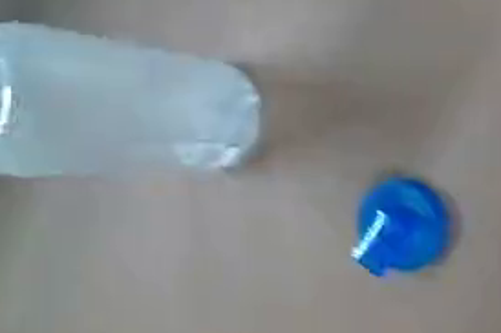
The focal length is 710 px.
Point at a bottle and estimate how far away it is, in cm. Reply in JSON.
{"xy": [17, 99], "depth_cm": 36.9}
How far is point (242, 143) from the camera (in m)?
0.54
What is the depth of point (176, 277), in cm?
59.3
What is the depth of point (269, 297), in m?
0.55
